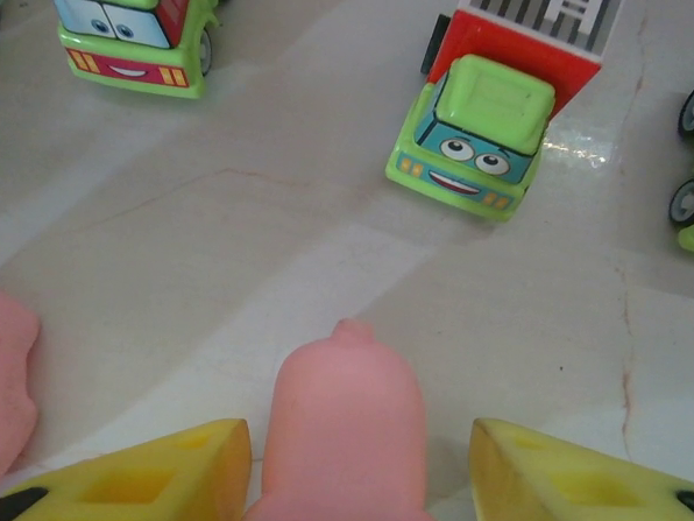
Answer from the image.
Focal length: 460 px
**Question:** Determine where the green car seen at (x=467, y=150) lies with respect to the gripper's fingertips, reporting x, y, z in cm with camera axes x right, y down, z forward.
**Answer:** 2.0, -5.8, -0.8

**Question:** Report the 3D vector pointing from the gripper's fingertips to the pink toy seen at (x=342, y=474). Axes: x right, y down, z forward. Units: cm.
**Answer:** -0.3, -0.2, -2.0

